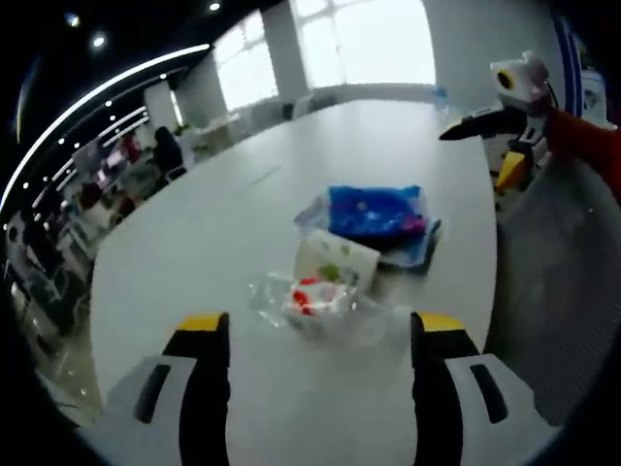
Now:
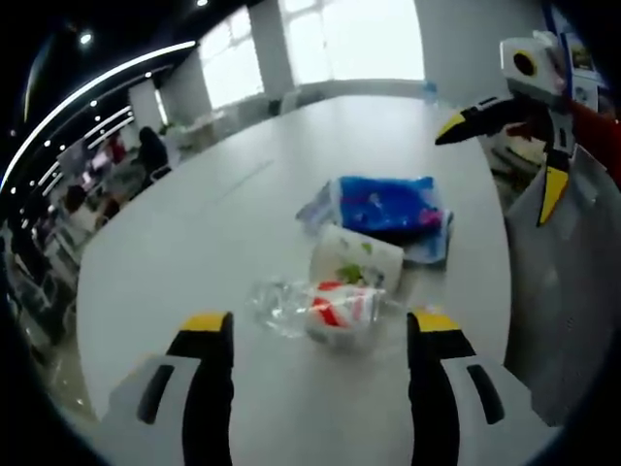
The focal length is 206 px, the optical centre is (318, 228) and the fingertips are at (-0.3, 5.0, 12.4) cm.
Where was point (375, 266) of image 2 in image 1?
[351, 267]
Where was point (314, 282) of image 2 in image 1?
[296, 278]
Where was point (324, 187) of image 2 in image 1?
[320, 194]
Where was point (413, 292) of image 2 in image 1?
[392, 293]
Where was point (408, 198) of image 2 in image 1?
[394, 206]
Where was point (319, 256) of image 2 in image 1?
[302, 257]
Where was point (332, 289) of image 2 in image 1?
[309, 285]
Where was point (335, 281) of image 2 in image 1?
[314, 278]
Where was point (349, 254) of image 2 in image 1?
[328, 256]
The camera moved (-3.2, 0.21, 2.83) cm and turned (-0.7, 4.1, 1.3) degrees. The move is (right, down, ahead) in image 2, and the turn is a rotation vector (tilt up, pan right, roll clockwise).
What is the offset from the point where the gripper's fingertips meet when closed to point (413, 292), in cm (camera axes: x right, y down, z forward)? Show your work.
Same point in image 1: (392, 293)
Lens distortion: too large to triangulate
Depth ≈ 20.2 cm
Right of the camera ≈ 10.5 cm
Down from the camera ≈ 7.1 cm
From the fingertips = (right, down, depth) - fingertips = (10.5, 7.1, 20.2) - (-0.3, 5.0, 12.4) = (10.8, 2.1, 7.8) cm
Would the fingertips close on that exact spot? no
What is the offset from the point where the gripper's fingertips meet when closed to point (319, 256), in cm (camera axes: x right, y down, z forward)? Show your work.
Same point in image 1: (302, 257)
Lens distortion: small
Corrected for the turn = (302, 257) rotated by (0.7, -4.1, -1.3) degrees = (288, 255)
Disparity in x = 288 - 319 = -31 px
Pixels from centre = 288 - 318 = -30 px
Depth = (focal length × move right - pixels from centre × move ahead) / disparity = (206 × (-3.2) - (-30) × 2.83) / (-31) = (-659.2 - (-84.9)) / (-31) = -574.3 / (-31) = 18.5 cm
Right of the camera = (x - centre x) × depth / focal length = (319 - 318) × 18.5 / 206 = 0.1 cm
Down from the camera = (y - centre y) × depth / focal length = (256 - 228) × 18.5 / 206 = 2.5 cm
From the fingertips = (right, down, depth) - fingertips = (0.1, 2.5, 18.5) - (-0.3, 5.0, 12.4) = (0.4, -2.5, 6.1) cm
Would the fingertips close on that exact spot? no
